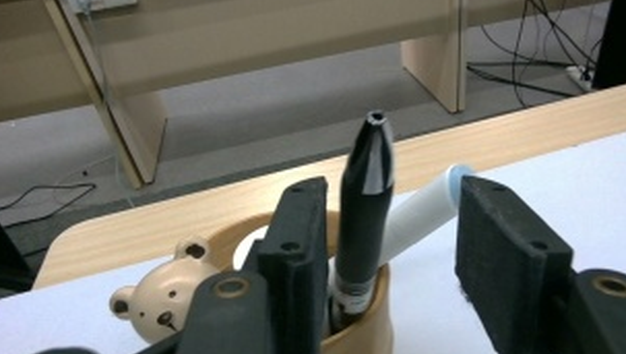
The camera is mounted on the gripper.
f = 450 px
Does the camera see the white pen at (420, 212) from a shorter distance than the black pen at (364, 205)? Return JSON. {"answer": false}
Please tell me whether the spot at pixel (73, 75) or the spot at pixel (52, 152) is farther from the camera. Return JSON. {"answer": "spot at pixel (52, 152)"}
what is distance of the spot at pixel (364, 94) to the camera
[m] Return JSON. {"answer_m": 2.02}
how far the spot at pixel (364, 94) from the white pen at (420, 212)
[m] Return JSON. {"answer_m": 1.94}
Can you tell how far the spot at pixel (209, 87) is from the camera in m? Return JSON. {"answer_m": 2.36}
Give me the depth of the spot at pixel (331, 154). [m] Return JSON. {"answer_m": 1.65}
